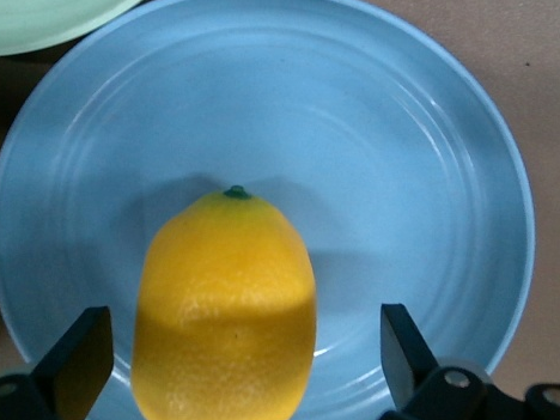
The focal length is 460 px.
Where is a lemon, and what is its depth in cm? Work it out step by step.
Location: (224, 338)
Edge pixels: (138, 308), (315, 308)
Span in pixels = 315 - 138 = 177 px
Physical span ≈ 5.3 cm
Distance from the camera = focal length · physical span / span in pixels = 460 · 5.3 / 177 = 13.8 cm
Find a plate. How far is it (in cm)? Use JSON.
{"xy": [299, 95], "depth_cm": 16.8}
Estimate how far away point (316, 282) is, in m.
0.19
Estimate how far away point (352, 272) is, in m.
0.19
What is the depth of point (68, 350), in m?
0.12
